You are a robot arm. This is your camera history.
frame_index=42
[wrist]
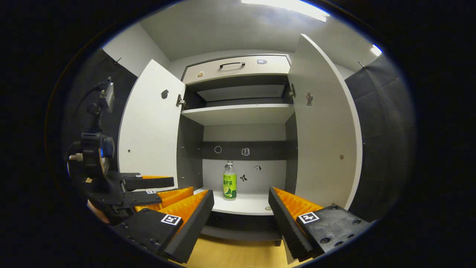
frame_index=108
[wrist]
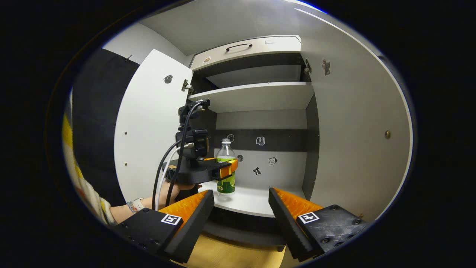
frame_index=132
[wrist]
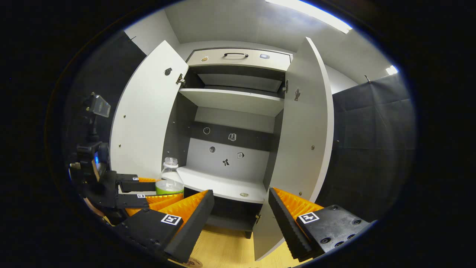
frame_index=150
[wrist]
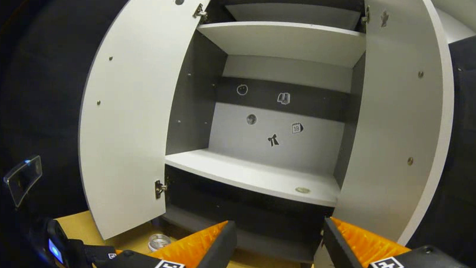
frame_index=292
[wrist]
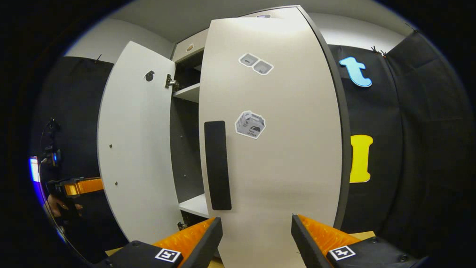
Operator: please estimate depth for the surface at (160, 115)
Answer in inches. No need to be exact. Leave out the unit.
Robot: 17
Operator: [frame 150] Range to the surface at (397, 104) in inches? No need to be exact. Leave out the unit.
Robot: 6
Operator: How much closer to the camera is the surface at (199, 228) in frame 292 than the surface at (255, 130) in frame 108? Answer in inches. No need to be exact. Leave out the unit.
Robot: 18
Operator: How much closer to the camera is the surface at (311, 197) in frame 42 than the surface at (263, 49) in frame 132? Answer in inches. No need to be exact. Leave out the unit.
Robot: 9
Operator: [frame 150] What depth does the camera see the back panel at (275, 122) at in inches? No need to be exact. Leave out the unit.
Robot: 25
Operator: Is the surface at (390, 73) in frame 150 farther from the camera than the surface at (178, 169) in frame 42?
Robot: No
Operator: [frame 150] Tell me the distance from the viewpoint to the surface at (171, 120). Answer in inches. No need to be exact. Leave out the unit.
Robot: 20
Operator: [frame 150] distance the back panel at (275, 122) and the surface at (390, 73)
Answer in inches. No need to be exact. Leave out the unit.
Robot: 18
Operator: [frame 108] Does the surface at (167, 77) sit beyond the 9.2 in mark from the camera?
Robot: Yes
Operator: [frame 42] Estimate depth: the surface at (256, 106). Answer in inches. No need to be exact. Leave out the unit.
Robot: 16
